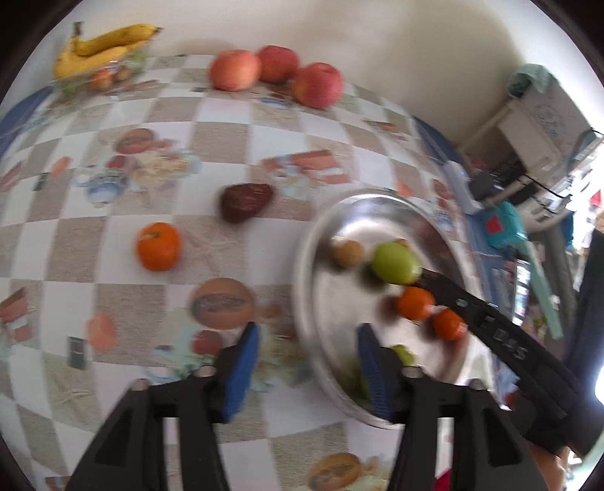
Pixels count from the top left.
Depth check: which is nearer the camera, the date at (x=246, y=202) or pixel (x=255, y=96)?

The date at (x=246, y=202).

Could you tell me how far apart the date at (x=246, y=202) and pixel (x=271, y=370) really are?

Around 13.1 centimetres.

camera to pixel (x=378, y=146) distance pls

Around 30.3 centimetres.

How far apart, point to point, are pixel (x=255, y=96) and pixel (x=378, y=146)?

Around 19.6 centimetres.

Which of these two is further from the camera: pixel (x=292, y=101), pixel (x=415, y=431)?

Pixel (x=292, y=101).

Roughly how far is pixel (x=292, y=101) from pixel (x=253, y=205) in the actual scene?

Around 22.9 centimetres.

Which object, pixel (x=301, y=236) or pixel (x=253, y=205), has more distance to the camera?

Pixel (x=301, y=236).

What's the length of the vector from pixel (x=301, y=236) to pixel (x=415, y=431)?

Around 18.4 centimetres.

